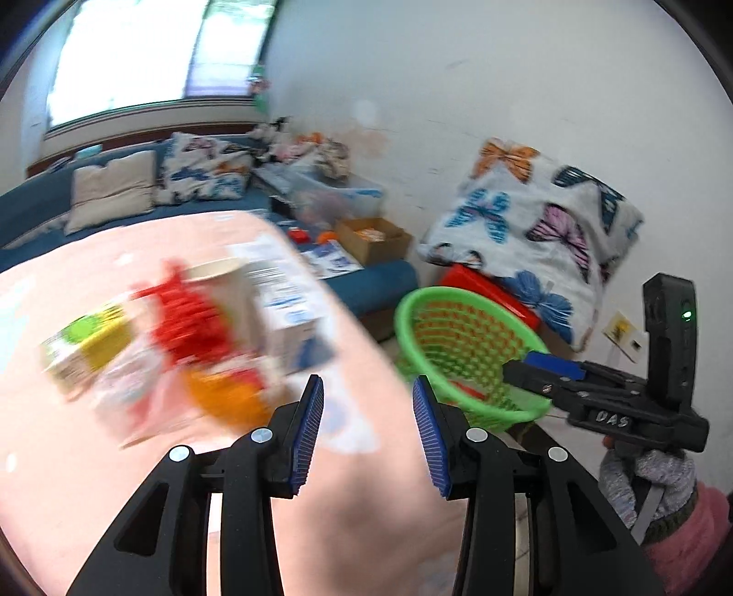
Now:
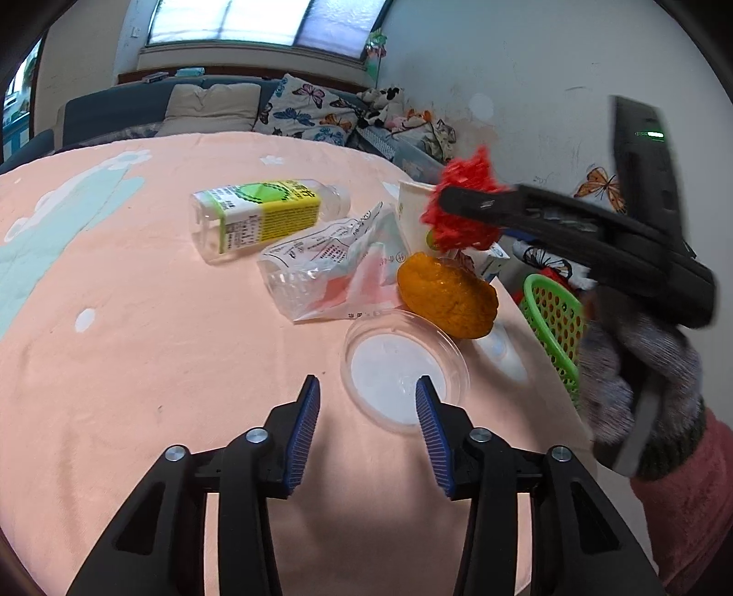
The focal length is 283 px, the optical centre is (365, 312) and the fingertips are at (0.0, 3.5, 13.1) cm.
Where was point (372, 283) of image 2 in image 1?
[172, 398]
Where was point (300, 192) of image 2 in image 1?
[109, 316]
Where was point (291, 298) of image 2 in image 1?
[114, 427]
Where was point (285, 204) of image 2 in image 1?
[96, 336]
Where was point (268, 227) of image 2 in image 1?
[94, 357]
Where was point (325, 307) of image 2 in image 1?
[138, 429]
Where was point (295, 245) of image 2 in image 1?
[108, 375]
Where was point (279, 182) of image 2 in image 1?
[97, 308]
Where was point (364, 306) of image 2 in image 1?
[170, 421]
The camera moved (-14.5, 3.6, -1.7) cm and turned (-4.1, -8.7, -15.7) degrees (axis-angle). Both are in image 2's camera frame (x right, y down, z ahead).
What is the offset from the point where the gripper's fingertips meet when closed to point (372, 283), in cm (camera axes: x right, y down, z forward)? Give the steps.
Same point in image 1: (172, 398)
Lens distortion: too large to triangulate
Depth by eye ~ 22.8 cm
Right of the camera = (x - centre x) * depth / focal length = (372 - 365) * 22.8 / 283 = 0.6 cm
Down from the camera = (y - centre y) * depth / focal length = (283 - 312) * 22.8 / 283 = -2.3 cm
Offset = (right, down, depth) - fingertips = (0.6, -2.3, 22.8) - (0.0, 3.5, 13.1) = (0.6, -5.8, 9.7) cm
Between the fingers? no
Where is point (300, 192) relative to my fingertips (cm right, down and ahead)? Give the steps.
Same point in image 1: (109, 316)
Lens distortion: too large to triangulate
Depth by eye ~ 23.7 cm
Right of the camera ~ -5.9 cm
Down from the camera ~ -11.0 cm
Offset = (right, down, depth) - fingertips = (-5.9, -11.0, 23.7) - (0.0, 3.5, 13.1) = (-5.9, -14.5, 10.6) cm
Between the fingers? no
